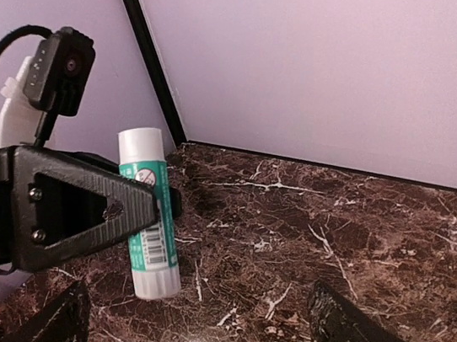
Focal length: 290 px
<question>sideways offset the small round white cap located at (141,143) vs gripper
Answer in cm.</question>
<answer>left by 2.6 centimeters</answer>
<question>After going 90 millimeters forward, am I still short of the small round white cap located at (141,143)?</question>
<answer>no</answer>
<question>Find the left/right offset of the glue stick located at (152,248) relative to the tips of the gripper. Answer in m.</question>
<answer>left by 0.021 meters</answer>
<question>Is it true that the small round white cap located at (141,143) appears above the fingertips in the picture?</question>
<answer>yes</answer>
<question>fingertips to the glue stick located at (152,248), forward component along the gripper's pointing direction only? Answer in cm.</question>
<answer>approx. 3.0 centimeters</answer>
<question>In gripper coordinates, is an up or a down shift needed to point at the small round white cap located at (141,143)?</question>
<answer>up</answer>
